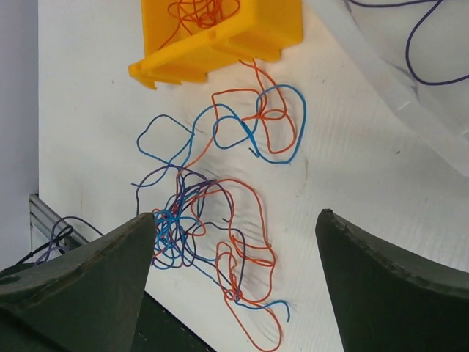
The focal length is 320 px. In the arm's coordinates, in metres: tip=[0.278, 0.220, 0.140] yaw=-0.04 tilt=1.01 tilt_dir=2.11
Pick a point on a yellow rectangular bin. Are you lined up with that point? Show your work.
Yellow rectangular bin: pixel (191, 47)
Where the gripper would land if it went straight down: (344, 189)
Offset right in the image ~ -0.080 m
Offset up in the image ~ 0.103 m
Image right, in the arm's axes = (cos(yaw), sin(yaw)) = (cos(-0.04), sin(-0.04)) = (0.999, -0.040)
Image up, in the arm's axes = (-sin(yaw), cos(yaw)) = (0.040, 0.999)
Move = offset right * image right + offset up * image up = -0.080 * (0.999, -0.040) + 0.103 * (0.040, 0.999) = (-0.076, 0.106) m
New position = tip + move = (0.278, 0.220) + (-0.076, 0.106) = (0.202, 0.326) m
Length of the move = sqrt((-0.076)**2 + 0.106**2) = 0.130 m
Lined up (within 0.02 m)? 0.130 >= 0.02, so no
